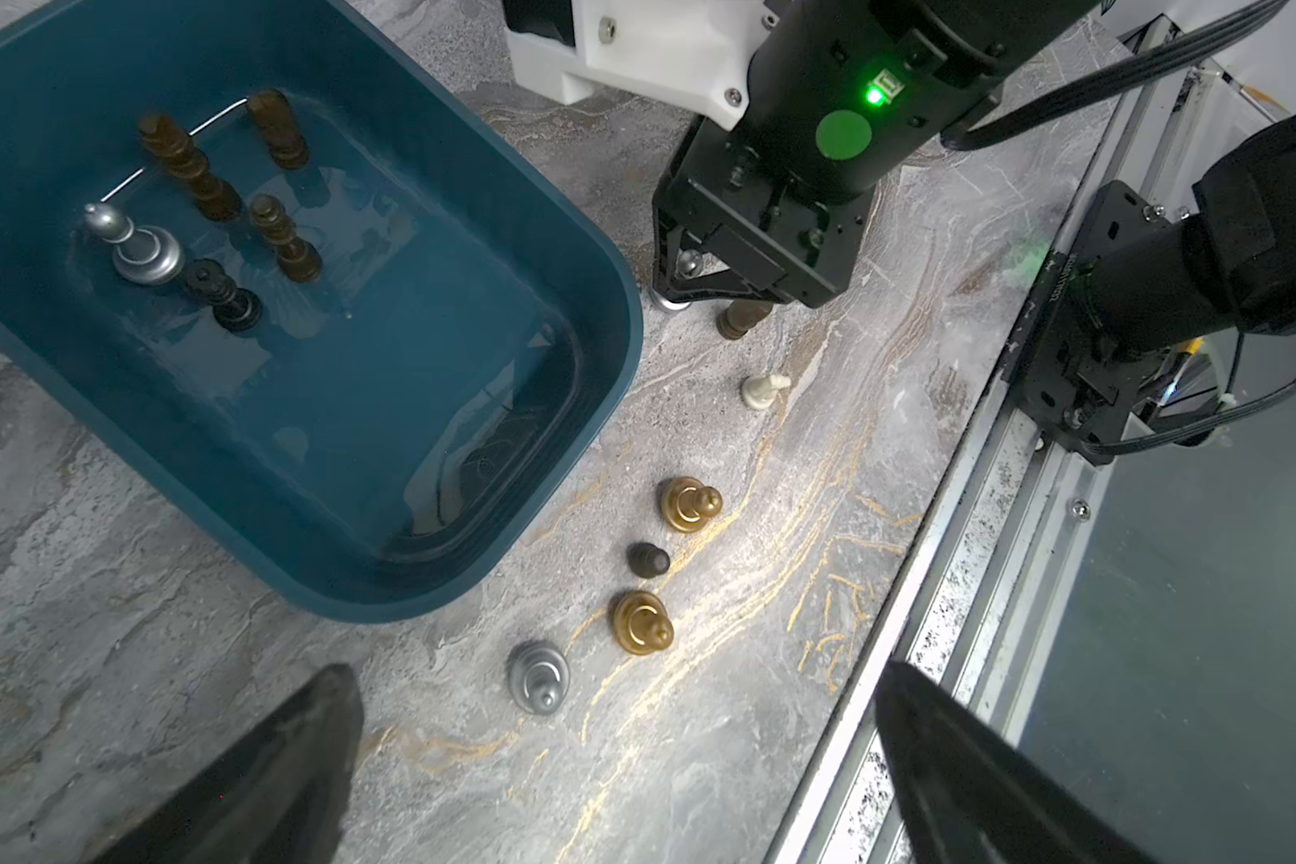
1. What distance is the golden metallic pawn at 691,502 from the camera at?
23.6 cm
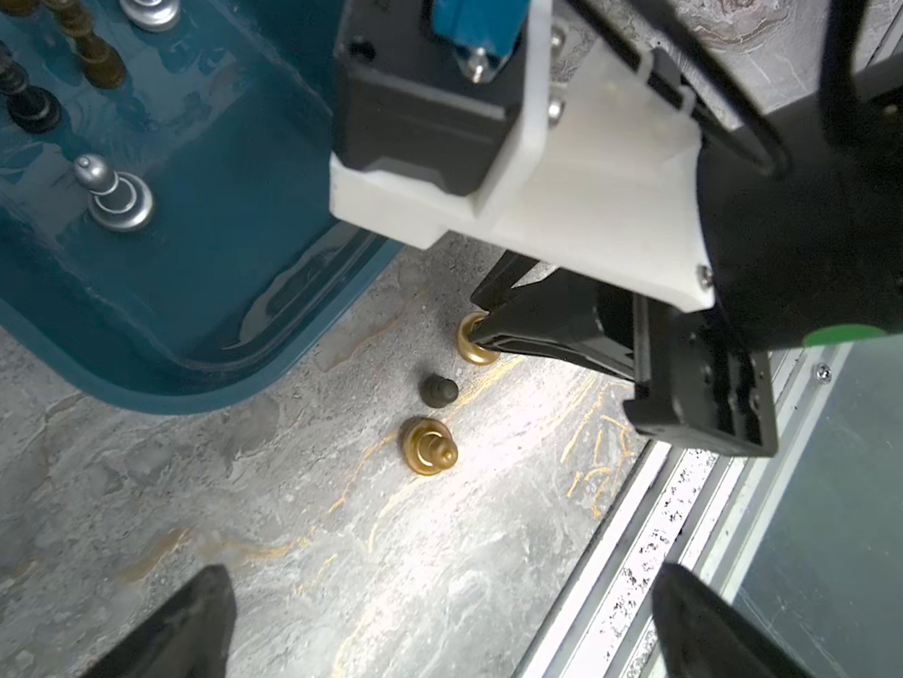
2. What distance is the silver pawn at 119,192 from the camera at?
19.3 cm
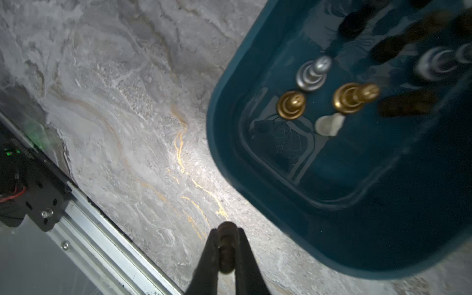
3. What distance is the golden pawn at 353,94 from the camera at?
13.2 cm
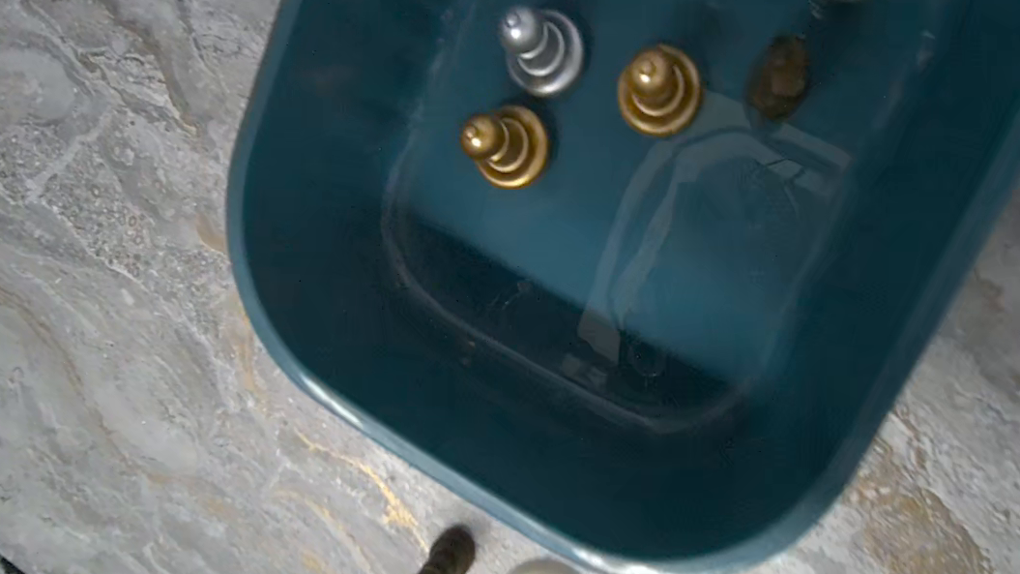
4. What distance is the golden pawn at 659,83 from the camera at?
17.3 cm
